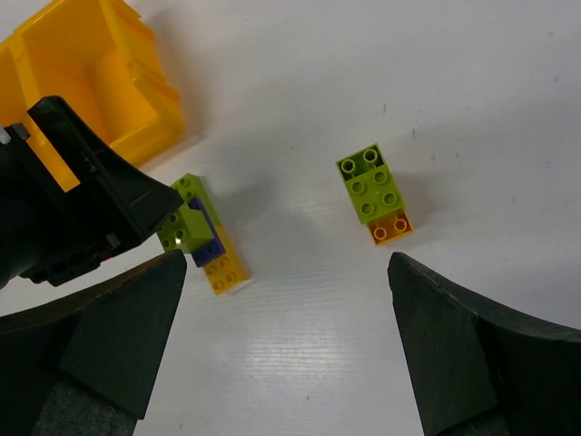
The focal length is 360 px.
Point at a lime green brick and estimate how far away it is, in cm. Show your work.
Location: (186, 231)
Opposite edges: (162, 242), (204, 218)
Size in pixels = sqrt((204 - 162)**2 + (242 - 218)**2) = 48 px
Real size ~ 4.4 cm
Depth = focal length * real size / size in pixels = 360 * 4.4 / 48 = 33.0 cm
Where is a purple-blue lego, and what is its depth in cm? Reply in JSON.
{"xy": [212, 249], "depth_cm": 34.3}
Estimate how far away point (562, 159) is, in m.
0.289
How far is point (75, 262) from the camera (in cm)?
21.9
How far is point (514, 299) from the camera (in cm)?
29.1
